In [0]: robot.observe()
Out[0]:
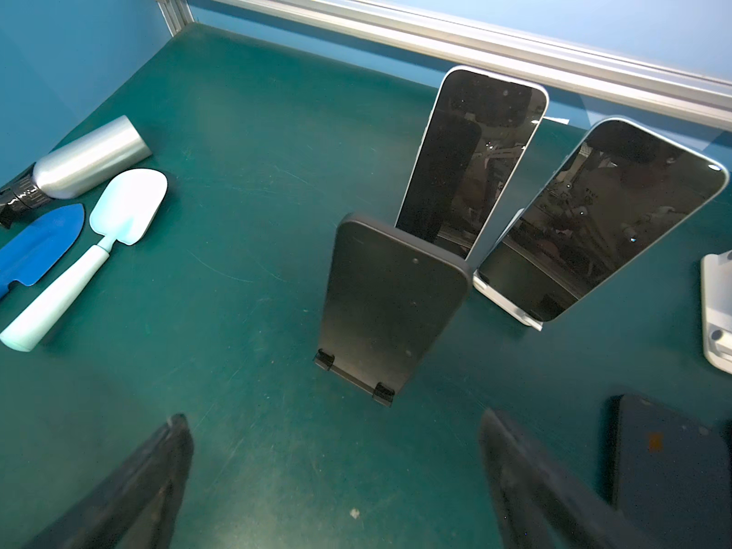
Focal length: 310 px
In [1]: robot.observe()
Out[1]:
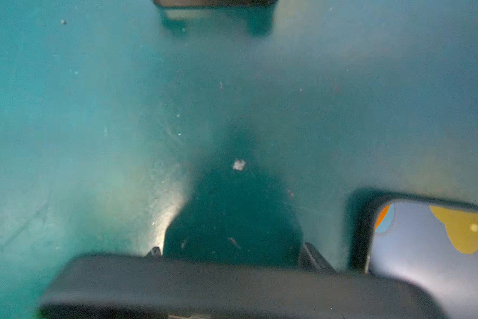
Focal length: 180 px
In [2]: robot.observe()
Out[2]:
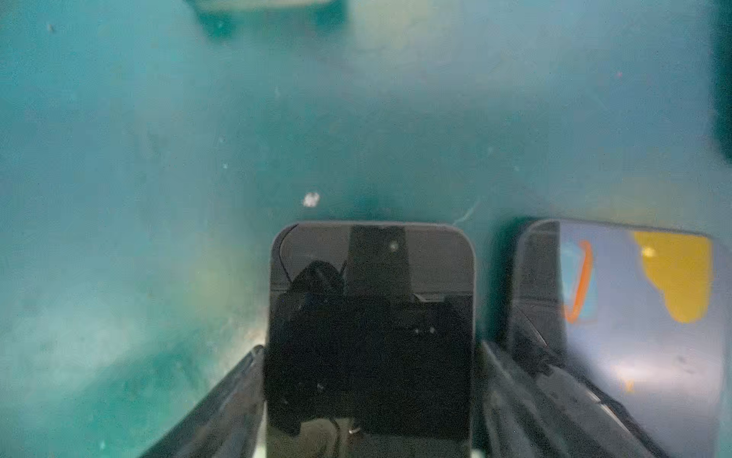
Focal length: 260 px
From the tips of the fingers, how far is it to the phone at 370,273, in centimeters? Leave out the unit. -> 3.3
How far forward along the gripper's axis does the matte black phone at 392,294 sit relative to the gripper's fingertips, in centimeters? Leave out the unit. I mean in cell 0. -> 8.3
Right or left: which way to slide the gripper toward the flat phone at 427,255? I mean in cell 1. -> right
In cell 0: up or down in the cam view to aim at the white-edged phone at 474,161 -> up
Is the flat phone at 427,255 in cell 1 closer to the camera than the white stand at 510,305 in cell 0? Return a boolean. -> True
